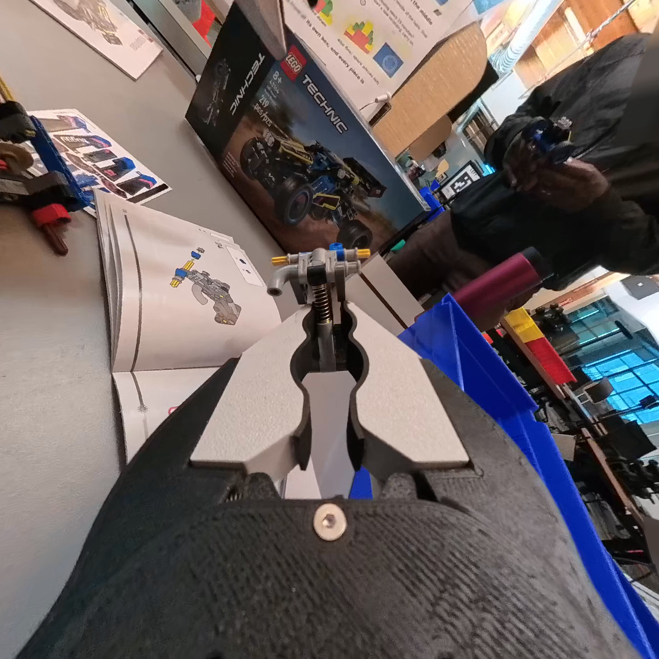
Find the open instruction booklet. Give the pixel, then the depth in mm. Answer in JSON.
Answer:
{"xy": [185, 285], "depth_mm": 172}

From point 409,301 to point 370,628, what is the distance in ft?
1.874

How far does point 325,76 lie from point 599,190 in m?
0.610

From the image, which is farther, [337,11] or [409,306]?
[409,306]

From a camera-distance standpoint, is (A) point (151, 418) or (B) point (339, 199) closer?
(A) point (151, 418)

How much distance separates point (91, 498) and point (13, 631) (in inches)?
1.43

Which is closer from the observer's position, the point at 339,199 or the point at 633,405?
the point at 339,199

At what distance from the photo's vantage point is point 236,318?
18.8 centimetres

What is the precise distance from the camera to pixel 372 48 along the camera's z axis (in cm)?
33.2

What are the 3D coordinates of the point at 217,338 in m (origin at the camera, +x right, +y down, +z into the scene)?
(-0.070, 0.006, 0.174)

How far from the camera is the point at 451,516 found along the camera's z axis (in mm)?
51

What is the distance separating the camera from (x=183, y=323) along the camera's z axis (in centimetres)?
16.0

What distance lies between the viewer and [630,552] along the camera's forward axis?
2.516 metres

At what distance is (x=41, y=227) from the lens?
149 mm

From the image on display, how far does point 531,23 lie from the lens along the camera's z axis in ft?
11.246

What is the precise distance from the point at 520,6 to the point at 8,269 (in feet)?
20.107

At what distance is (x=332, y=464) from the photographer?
21.0 cm

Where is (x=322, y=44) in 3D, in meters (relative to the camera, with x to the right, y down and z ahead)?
(-0.008, -0.338, 0.328)
